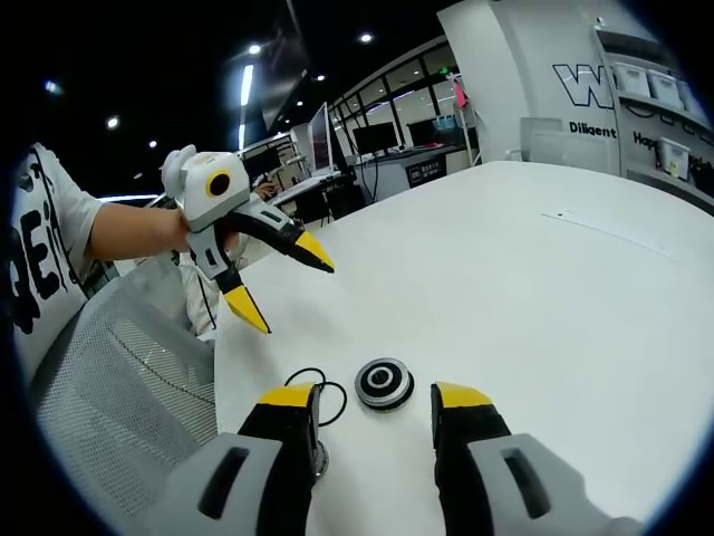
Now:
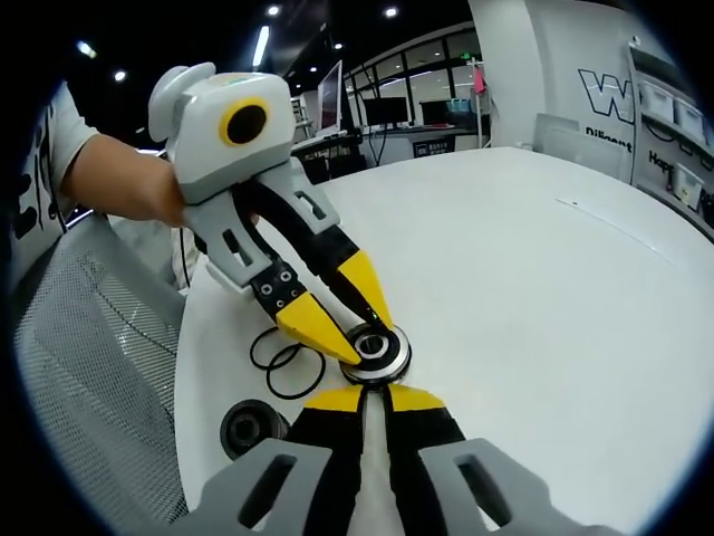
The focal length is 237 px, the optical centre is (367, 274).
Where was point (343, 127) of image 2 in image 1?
[335, 167]
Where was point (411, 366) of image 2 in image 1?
[414, 389]
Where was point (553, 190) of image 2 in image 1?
[539, 204]
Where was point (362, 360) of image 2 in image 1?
[373, 389]
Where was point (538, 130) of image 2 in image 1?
[523, 135]
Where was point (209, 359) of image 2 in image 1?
[246, 401]
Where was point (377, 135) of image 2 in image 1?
[370, 164]
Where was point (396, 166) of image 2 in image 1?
[389, 202]
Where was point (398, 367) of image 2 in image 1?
[401, 392]
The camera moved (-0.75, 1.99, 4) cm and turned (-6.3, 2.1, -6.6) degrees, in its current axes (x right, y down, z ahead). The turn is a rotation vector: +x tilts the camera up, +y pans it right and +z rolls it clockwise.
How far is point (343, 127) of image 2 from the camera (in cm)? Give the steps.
Match in image 1: (335, 167)
Lens distortion: too large to triangulate
Depth ≈ 60.9 cm
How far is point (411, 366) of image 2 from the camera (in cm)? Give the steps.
Match in image 1: (414, 389)
Lens distortion: too large to triangulate
Depth ≈ 13.3 cm
